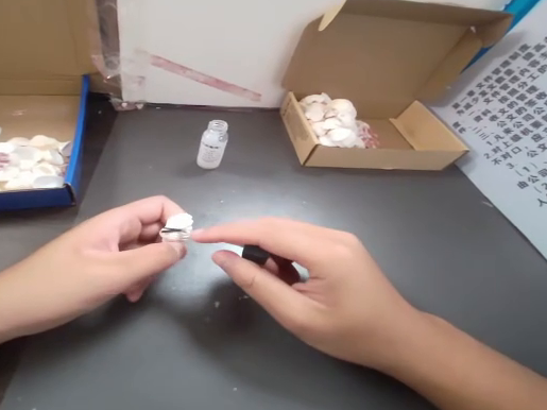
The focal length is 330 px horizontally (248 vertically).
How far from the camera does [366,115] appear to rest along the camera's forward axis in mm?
469

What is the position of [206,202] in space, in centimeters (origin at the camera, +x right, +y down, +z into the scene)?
(-6.1, -0.2, 30.5)

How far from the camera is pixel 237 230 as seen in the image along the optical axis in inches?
7.52

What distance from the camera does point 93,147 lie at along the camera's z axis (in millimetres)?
309

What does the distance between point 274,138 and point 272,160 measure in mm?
49

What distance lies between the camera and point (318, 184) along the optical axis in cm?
36.0

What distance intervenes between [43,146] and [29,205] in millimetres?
75

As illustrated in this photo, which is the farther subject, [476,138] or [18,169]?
[476,138]

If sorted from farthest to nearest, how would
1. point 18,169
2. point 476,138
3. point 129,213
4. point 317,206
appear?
point 476,138, point 317,206, point 18,169, point 129,213

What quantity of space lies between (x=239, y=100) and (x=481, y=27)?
26.8 cm

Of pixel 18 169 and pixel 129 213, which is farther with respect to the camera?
pixel 18 169

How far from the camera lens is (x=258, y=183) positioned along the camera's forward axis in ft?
1.105

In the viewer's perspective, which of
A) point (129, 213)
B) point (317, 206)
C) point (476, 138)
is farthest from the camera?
point (476, 138)

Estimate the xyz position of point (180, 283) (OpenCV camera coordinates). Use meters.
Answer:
(-0.067, 0.073, 0.253)

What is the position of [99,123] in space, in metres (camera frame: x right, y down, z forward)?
(-0.192, -0.116, 0.331)

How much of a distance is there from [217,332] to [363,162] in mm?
256

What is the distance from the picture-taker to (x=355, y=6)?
0.878 ft

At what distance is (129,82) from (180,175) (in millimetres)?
151

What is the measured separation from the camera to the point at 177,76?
0.332 m

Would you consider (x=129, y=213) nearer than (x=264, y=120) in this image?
Yes

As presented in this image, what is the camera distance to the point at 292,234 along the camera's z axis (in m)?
0.189

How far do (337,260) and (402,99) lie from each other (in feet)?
1.178

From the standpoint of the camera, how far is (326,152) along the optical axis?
1.190 feet
